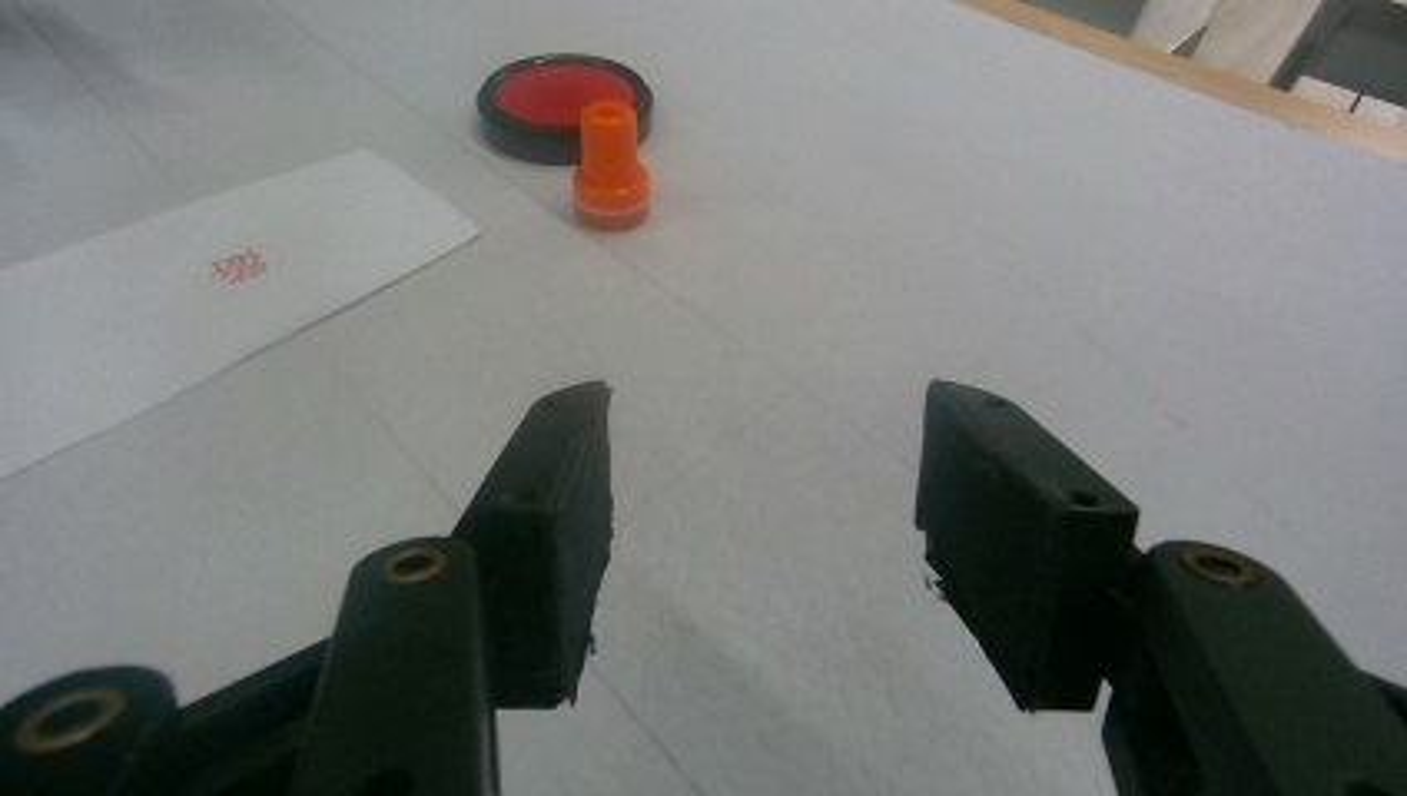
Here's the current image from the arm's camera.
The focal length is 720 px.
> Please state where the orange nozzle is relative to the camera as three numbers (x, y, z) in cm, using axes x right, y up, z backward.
(-2.9, 7.2, -23.5)
